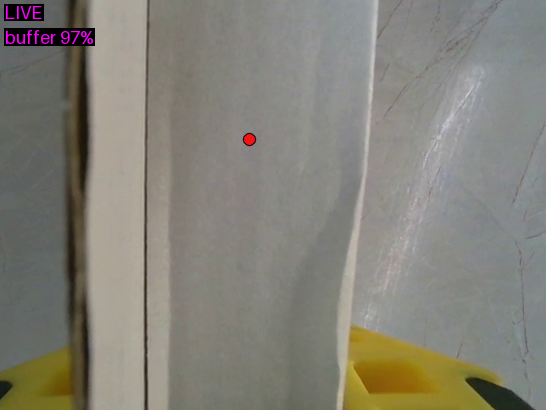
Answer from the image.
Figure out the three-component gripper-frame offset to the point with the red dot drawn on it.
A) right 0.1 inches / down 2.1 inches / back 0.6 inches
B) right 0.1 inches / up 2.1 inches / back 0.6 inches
B)
